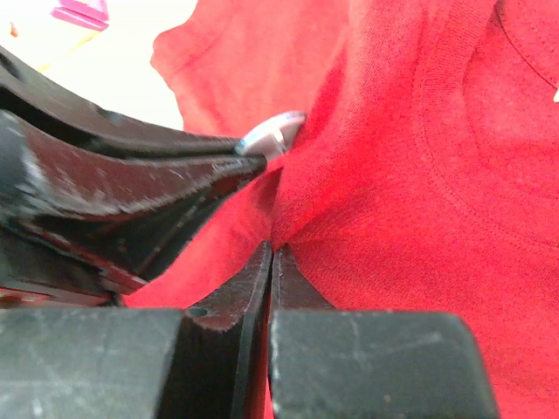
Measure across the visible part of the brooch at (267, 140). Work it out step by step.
Actual span: about 3.3 cm
Edge pixels: (241, 155), (304, 120)
Span in pixels = sqrt((304 - 241)^2 + (155 - 120)^2) = 72 px
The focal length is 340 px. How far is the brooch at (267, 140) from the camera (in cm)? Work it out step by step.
Distance from the camera = focal length * actual span / span in pixels = 340 * 3.3 / 72 = 15.6 cm
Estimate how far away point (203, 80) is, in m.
0.237
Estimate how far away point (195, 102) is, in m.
0.240
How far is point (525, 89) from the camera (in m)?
0.151
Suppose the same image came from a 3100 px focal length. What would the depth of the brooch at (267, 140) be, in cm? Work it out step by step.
Distance from the camera = focal length * actual span / span in pixels = 3100 * 3.3 / 72 = 142.1 cm
